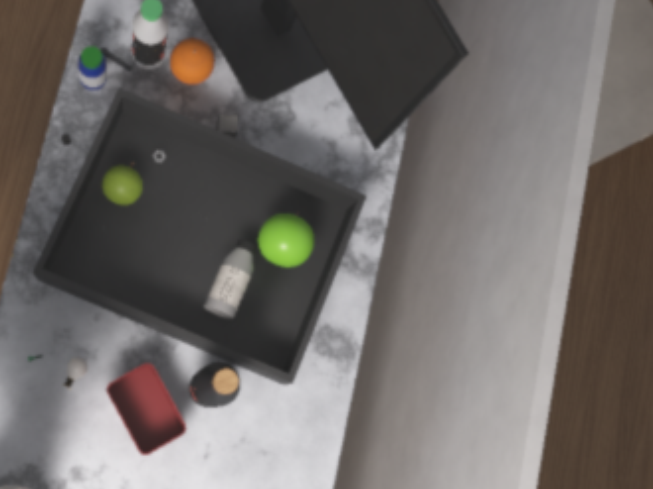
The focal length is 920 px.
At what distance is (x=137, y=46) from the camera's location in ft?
4.434

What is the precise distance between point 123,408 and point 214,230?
0.300m

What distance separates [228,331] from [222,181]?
0.763 feet

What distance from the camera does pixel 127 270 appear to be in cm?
135.4

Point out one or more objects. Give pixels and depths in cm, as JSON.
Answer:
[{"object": "bottle", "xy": [214, 385], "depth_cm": 112.8}]

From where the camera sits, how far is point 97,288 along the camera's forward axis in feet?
4.393

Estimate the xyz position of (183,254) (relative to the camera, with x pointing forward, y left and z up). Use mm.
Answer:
(1376, 217, -15)

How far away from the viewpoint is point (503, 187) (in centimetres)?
134.7

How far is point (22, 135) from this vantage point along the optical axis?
7.516 ft

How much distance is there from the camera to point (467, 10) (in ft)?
5.861

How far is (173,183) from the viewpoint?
4.572 feet

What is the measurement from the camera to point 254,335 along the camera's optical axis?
137.7cm

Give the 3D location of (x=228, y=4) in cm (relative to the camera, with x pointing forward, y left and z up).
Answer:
(146.0, 15.6, 38.1)
